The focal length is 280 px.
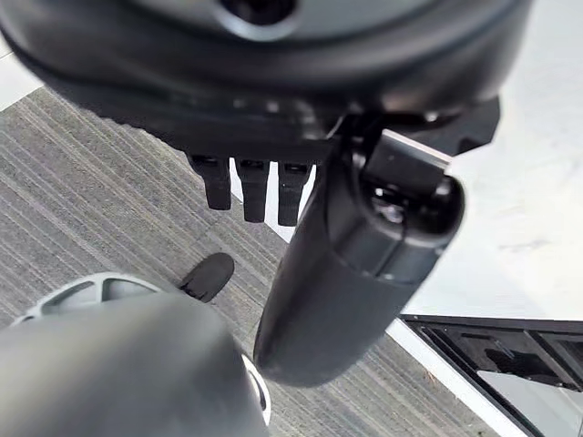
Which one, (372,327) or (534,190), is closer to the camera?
(372,327)

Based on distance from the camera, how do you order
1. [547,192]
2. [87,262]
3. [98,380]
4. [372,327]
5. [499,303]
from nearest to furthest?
[372,327] < [98,380] < [547,192] < [499,303] < [87,262]

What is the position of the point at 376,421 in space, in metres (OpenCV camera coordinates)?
(0.166, 0.439, 0.630)

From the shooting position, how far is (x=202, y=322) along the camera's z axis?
118 millimetres

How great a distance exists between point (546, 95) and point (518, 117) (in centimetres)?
1.9

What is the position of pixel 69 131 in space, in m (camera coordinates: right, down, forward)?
(-0.475, -0.196, 0.564)

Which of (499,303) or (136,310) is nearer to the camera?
(136,310)

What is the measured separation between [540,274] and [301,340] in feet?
0.977

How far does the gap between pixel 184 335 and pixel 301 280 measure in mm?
65

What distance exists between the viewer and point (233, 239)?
0.614 meters

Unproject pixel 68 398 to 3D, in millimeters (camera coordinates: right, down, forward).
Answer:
(-81, 59, 95)

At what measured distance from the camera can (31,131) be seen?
1.786 feet

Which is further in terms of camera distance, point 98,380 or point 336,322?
point 98,380

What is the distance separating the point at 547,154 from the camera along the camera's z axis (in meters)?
0.182

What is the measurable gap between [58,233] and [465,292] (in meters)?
0.702

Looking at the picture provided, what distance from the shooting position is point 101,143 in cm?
57.6

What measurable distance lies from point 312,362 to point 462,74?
7.3 cm

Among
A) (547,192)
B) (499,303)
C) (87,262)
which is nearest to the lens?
(547,192)

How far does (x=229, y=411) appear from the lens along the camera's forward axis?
0.089 metres

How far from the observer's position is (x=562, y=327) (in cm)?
29.5

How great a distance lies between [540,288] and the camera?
0.277 m

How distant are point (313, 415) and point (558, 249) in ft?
1.846

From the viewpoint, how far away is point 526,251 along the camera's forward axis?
0.835 feet
